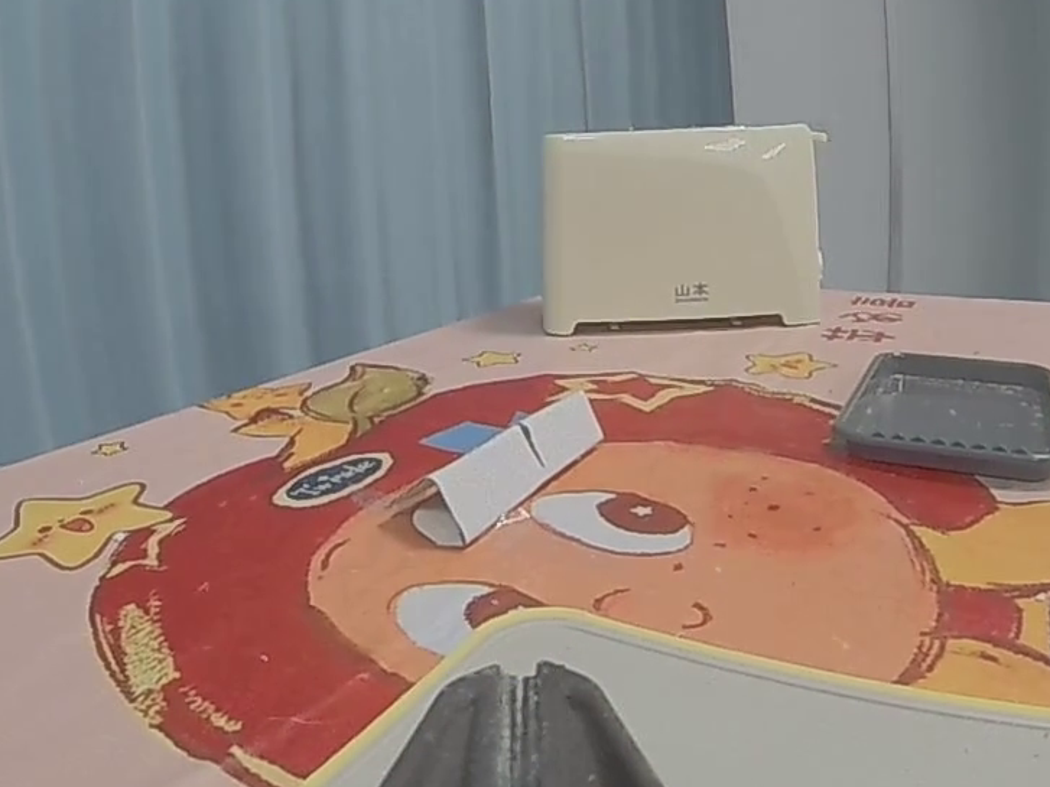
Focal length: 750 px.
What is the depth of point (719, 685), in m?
0.18
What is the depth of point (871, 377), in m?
0.39
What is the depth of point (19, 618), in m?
0.22
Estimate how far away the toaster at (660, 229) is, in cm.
60.1
